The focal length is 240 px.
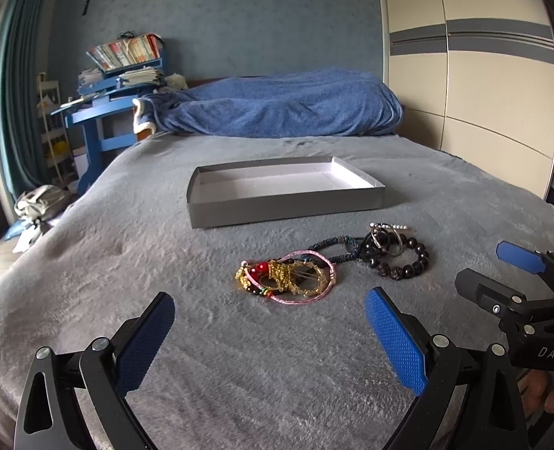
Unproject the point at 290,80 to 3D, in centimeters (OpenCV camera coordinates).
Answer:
(8.3, -84.9, 122.2)

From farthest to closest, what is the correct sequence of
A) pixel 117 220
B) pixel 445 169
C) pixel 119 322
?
pixel 445 169 → pixel 117 220 → pixel 119 322

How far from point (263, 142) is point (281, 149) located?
14.8 cm

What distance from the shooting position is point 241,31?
1.424 metres

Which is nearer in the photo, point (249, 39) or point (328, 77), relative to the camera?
point (328, 77)

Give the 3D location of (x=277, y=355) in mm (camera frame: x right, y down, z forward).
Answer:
(1, 90, 147)

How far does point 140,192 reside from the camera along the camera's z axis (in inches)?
16.39

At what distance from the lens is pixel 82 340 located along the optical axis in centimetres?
13.5

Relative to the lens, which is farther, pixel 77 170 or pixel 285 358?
pixel 77 170

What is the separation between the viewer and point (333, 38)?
5.105 ft

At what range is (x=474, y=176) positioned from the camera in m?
0.559

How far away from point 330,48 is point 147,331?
7.358 feet

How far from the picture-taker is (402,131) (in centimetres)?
175.7

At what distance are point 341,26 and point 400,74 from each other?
26.26 inches

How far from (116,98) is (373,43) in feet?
7.128

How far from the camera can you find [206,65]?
151.3cm

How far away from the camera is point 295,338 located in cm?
16.1

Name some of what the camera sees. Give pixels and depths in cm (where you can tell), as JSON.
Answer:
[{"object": "pink cord bracelet", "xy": [310, 276]}, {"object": "grey plush bed cover", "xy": [124, 264], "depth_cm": 23.2}]
